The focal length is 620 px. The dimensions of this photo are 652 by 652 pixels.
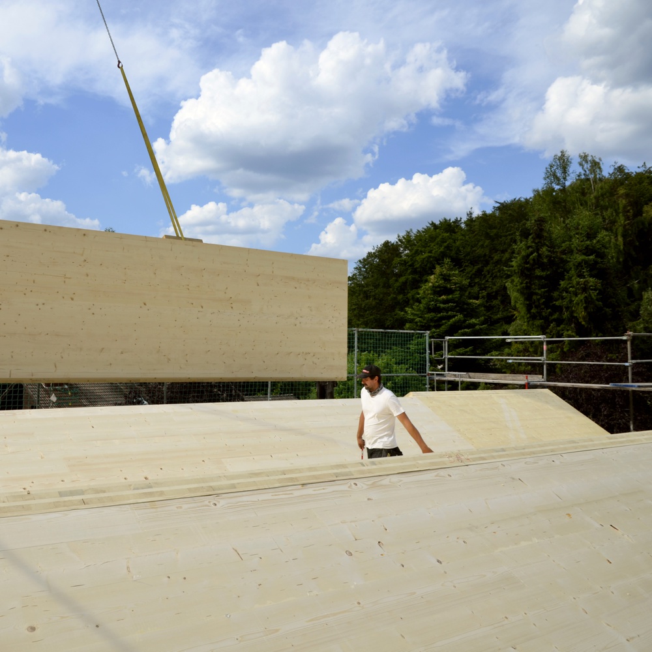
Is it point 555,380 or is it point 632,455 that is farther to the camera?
point 555,380

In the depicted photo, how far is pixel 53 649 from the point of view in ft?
6.16

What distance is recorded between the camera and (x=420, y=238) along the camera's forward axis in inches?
1603

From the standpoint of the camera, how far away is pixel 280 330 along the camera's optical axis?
1120 centimetres

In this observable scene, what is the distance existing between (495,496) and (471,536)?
0.41 metres

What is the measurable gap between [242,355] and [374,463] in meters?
7.81

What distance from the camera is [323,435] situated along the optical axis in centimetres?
848

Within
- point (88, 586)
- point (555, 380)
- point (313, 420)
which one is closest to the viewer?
point (88, 586)

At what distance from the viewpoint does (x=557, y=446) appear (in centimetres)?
410

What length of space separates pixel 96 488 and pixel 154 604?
643mm

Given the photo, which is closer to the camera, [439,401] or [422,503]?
[422,503]

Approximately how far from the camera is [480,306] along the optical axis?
1342 inches

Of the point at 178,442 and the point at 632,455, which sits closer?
the point at 632,455

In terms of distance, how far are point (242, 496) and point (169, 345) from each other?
787 centimetres

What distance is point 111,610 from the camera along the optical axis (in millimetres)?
2033

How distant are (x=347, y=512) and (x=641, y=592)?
150 centimetres

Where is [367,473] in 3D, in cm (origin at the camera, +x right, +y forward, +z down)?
(20, 306, 72)

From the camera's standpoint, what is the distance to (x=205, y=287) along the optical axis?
34.6 ft

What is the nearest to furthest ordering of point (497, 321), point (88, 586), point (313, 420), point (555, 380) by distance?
point (88, 586), point (313, 420), point (555, 380), point (497, 321)

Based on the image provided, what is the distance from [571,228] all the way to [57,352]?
26.9 m

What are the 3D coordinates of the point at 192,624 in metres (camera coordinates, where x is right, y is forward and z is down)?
(-0.44, 2.07, 0.99)

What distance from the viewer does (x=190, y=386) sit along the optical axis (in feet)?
40.7

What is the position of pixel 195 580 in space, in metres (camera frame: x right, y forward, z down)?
(-0.46, 2.21, 0.90)
